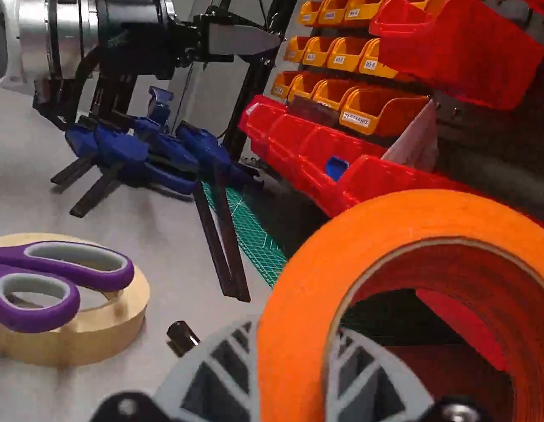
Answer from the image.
- depth of the surface at (485,93)
(Unit: millimetres) Number only.
= 392
- How far is the surface at (485,93) from the surface at (304,171) in millimetres? Number only.
= 202
- What's the camera depth reading for the surface at (170,137) in millimetres? Number only.
= 725
- Range to the surface at (231,310) in millimetres? Number only.
= 341
- Tell me the distance from the camera to the surface at (304,171). (Unit: millimetres) Number only.
= 431
- Which one is less deep in the scene, the surface at (189,39) or the surface at (291,190)?
= surface at (189,39)
- What is the distance between the surface at (291,190) and the surface at (170,137), measured point to point in millimetres? Number only.
= 260
- The surface at (93,350) is how far from the camera in millimetres? Number only.
= 228
